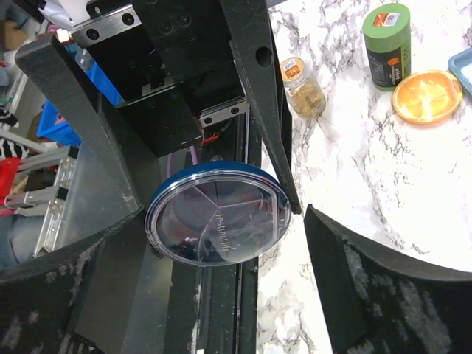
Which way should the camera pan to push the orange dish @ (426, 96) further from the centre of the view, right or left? left
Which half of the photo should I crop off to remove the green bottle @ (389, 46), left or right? right
